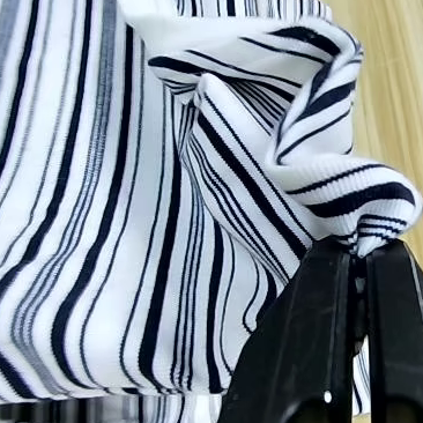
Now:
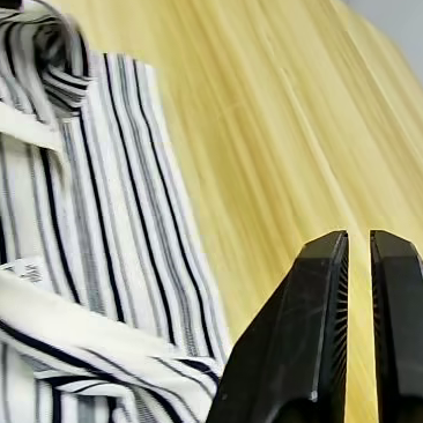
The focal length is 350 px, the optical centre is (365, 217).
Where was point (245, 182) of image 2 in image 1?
[396, 119]
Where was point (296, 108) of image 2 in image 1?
out of view
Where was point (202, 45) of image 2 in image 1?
[380, 7]
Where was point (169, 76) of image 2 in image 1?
[354, 29]
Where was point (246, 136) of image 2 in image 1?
[402, 85]
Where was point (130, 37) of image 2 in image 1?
out of view
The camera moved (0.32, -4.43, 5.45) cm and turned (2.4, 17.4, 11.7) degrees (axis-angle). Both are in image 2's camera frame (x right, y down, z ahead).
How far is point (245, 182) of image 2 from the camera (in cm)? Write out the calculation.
Same point in image 1: (396, 119)
Lens distortion: small
With the camera's turn undone = (396, 119) rotated by (-2.4, -17.4, -11.7) degrees = (270, 139)
Shift in y = 139 − 182 = -43 px
Pixels from centre = 139 − 217 = -78 px
Depth = (focal length × move down − pixels from centre × move ahead) / shift = (350 × (-4.43) − (-78) × 5.45) / (-43) = (-1550.5 − (-425.1)) / (-43) = -1125.4 / (-43) = 26.2 cm
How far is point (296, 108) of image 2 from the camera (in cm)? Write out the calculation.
Same point in image 1: out of view, so can't triangulate
Estimated depth ≈ 37.7 cm
